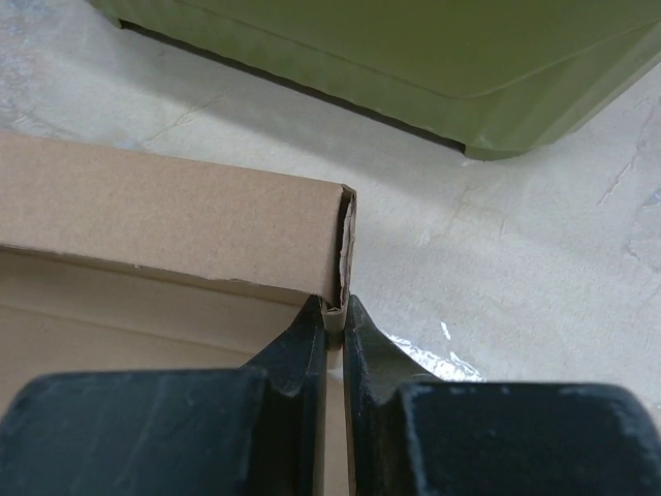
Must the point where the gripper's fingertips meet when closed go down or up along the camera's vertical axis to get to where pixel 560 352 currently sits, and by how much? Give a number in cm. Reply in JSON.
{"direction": "down", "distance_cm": 3.5}

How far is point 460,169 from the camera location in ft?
0.793

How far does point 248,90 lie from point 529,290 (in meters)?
0.206

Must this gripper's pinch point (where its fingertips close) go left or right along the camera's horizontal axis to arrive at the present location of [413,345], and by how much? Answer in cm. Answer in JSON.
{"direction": "right", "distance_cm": 4.1}

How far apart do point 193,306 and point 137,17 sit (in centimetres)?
16.9

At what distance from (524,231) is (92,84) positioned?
28.0 cm

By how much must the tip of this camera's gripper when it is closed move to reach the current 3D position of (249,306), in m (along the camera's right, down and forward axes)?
(-0.047, 0.010, 0.070)

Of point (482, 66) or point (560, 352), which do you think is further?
point (560, 352)

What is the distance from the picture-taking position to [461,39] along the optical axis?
6.01 inches

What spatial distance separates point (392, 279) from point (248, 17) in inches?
5.88

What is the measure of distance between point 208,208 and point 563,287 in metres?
0.204

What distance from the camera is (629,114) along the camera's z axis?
25.3cm

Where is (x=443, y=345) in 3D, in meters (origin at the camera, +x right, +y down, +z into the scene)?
(0.056, 0.048, 0.215)

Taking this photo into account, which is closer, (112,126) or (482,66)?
(482,66)

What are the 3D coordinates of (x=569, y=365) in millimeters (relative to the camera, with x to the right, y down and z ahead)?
(122, 59, 213)

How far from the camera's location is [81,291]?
0.231 meters

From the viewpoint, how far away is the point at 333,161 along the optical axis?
0.242 metres

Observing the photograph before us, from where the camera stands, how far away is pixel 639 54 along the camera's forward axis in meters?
0.143

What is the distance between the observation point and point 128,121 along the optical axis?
0.248 meters

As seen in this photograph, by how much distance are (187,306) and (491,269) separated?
170 millimetres

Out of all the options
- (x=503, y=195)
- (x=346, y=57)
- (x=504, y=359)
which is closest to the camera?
(x=346, y=57)

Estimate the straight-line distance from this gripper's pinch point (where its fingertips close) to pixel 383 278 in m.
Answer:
0.080

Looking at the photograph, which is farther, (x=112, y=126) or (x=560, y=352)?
(x=112, y=126)

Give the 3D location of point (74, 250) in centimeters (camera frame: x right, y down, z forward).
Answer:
(-5.9, -0.1, 9.0)

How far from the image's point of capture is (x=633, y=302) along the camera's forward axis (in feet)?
0.729

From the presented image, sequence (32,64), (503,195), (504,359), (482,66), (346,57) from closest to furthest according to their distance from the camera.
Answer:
1. (482,66)
2. (346,57)
3. (504,359)
4. (503,195)
5. (32,64)

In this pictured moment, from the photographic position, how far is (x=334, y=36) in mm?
180
